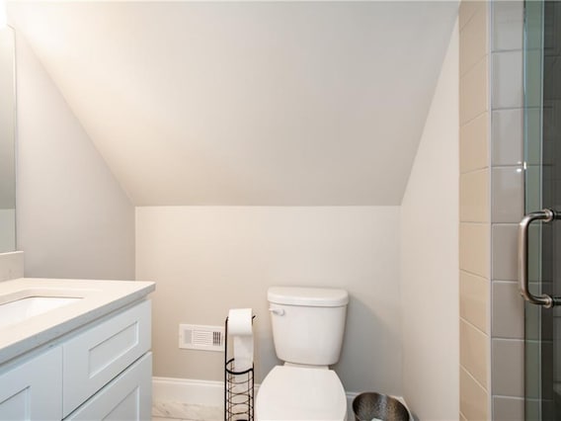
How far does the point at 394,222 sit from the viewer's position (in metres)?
1.73

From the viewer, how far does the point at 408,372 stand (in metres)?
1.61

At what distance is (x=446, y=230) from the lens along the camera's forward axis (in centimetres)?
115

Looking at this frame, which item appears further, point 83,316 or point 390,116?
point 390,116

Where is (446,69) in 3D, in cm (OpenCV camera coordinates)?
(62, -52, 115)

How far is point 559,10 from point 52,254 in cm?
192

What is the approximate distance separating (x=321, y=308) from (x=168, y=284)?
0.97 metres

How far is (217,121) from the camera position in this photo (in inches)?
57.8

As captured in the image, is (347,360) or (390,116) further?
(347,360)

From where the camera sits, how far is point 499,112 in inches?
34.4

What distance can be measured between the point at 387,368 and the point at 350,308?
0.38 metres

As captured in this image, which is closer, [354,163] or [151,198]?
[354,163]

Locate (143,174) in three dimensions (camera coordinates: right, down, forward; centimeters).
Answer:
(-76, -20, 177)

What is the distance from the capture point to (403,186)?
1.63 meters

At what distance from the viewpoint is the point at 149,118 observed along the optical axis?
1505mm

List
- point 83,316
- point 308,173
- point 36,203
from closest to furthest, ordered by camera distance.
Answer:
1. point 83,316
2. point 36,203
3. point 308,173

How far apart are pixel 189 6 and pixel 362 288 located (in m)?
1.54

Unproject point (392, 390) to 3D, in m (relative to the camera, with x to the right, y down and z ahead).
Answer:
(0.62, 0.99, 1.73)

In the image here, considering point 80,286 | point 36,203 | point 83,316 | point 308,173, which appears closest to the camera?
point 83,316

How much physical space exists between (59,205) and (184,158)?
0.59 m

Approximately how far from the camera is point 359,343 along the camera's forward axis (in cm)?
175

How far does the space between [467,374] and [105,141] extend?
6.07ft

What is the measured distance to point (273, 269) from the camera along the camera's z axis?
1830 millimetres
